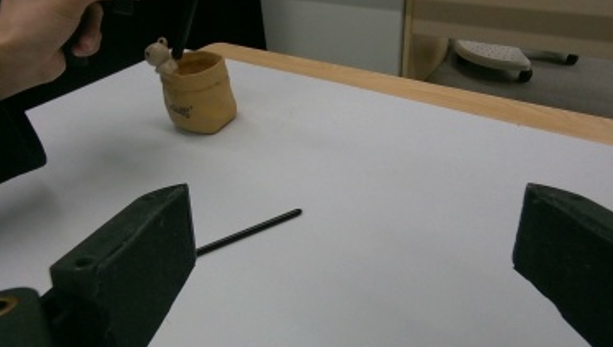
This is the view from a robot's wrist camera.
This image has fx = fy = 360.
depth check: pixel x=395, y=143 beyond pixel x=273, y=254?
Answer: yes
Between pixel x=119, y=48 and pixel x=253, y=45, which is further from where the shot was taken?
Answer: pixel x=253, y=45
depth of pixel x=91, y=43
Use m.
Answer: 0.332 m
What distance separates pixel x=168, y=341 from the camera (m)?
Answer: 0.238 m
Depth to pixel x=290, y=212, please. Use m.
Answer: 0.315 m
